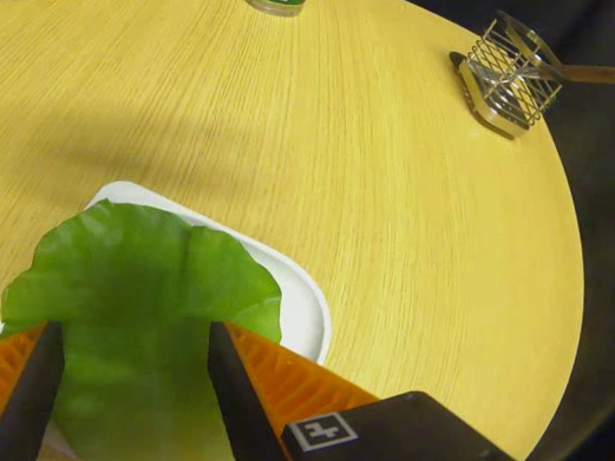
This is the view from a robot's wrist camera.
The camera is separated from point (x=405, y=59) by 372 mm.
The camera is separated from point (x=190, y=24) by 283 mm.
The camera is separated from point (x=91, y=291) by 140 mm.
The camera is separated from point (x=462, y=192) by 305 mm.
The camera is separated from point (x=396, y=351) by 223 mm.
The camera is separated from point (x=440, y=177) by 302 mm.
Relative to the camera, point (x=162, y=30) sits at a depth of 268 mm.
